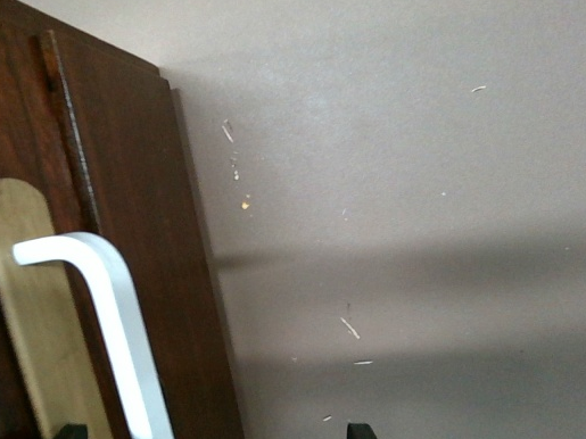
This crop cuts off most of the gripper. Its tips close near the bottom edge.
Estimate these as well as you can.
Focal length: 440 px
1. So is the white handle near <123, 344> left of the fingers, or right of them?
Options: left | right
left
2. In the wrist camera, up or down from the end effector centerline, how far is the white handle near <123, 344>?
Options: up by 41 mm | down by 41 mm
up by 41 mm
